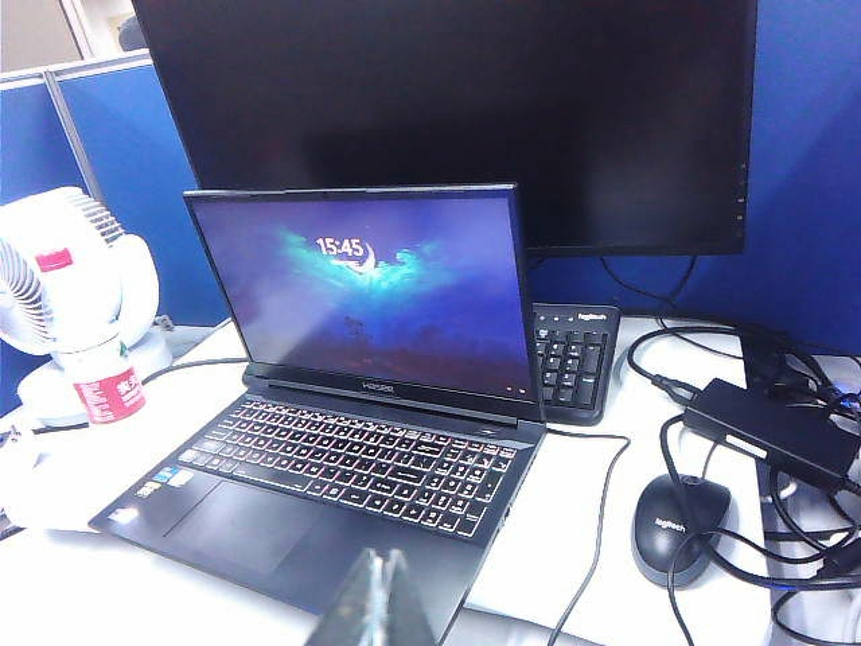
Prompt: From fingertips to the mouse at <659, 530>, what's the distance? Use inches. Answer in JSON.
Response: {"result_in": 15.4}

